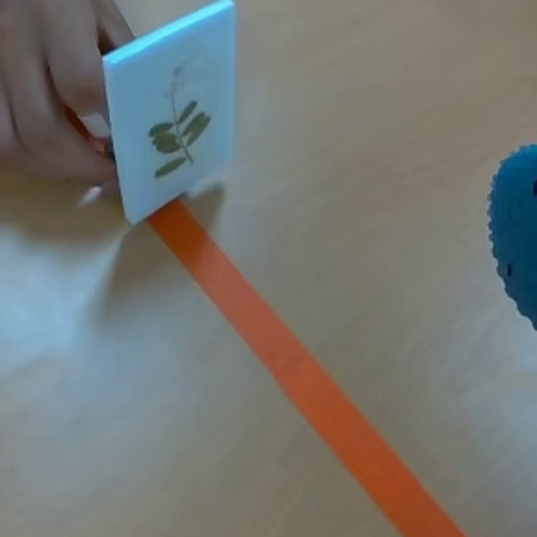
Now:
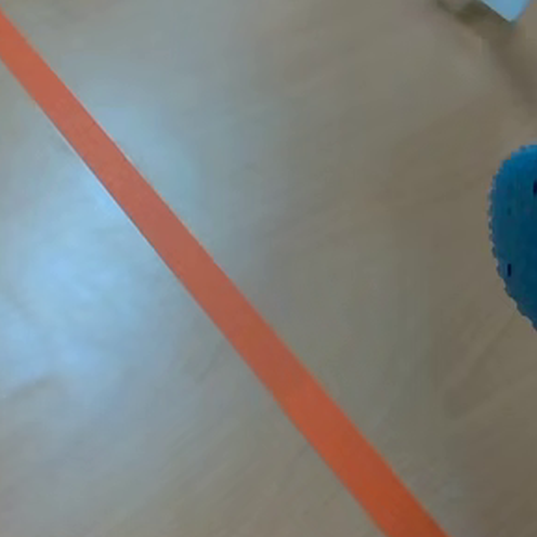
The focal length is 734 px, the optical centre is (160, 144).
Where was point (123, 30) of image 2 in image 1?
[124, 9]
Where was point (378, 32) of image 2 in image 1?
[380, 12]
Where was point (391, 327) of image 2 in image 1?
[391, 309]
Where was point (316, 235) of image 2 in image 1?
[317, 216]
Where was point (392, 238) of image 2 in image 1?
[394, 220]
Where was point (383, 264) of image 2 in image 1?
[384, 246]
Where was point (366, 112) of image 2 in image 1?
[368, 93]
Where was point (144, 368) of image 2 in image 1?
[144, 348]
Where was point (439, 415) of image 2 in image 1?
[438, 395]
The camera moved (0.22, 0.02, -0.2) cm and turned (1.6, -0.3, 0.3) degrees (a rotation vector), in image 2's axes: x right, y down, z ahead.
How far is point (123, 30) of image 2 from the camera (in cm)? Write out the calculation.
In image 1: (124, 9)
Lens distortion: small
Corrected for the turn = (124, 9) rotated by (-1.6, 0.3, -0.3) degrees = (127, 30)
Disparity in x = 127 − 123 = 4 px, too small to triangulate
Depth by eye ≈ 41.7 cm
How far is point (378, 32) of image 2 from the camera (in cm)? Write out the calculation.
In image 1: (380, 12)
Lens distortion: small
Corrected for the turn = (380, 12) rotated by (-1.6, 0.3, -0.3) degrees = (383, 32)
Disparity in x = 383 − 378 = 5 px, too small to triangulate
Depth by eye ≈ 44.3 cm
